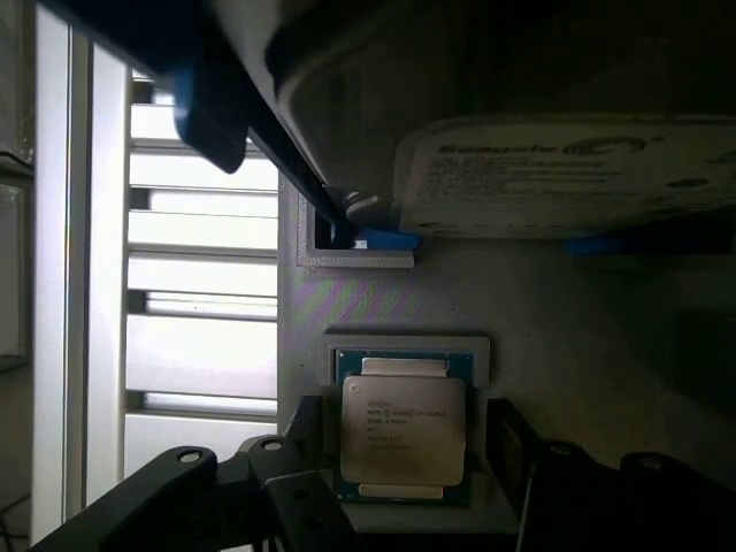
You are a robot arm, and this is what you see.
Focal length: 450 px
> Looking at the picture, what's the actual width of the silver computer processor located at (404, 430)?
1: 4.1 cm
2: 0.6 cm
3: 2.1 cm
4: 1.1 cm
1: 4.1 cm
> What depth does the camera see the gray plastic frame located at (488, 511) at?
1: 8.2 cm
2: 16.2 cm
2: 16.2 cm
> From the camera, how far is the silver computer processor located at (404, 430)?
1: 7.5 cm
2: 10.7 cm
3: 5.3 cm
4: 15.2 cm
4: 15.2 cm
